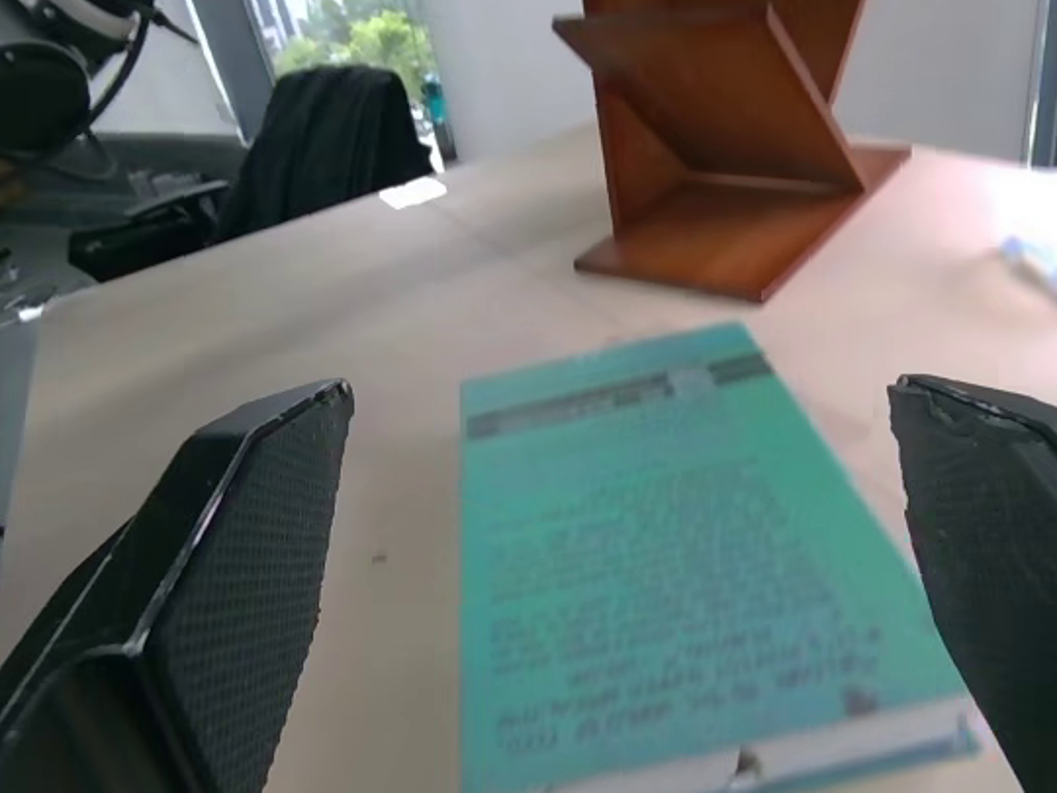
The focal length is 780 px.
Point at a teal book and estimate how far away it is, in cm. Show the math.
Pixel: (691, 615)
Edge pixels: (462, 564), (898, 555)
Span in pixels = sqrt((898 - 462)**2 + (564 - 555)**2) = 436 px
True span ~ 16.9 cm
Distance from the camera = focal length * true span / span in pixels = 780 * 16.9 / 436 = 30.2 cm
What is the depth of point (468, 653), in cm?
28.6
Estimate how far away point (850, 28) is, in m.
0.483
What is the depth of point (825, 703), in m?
0.238
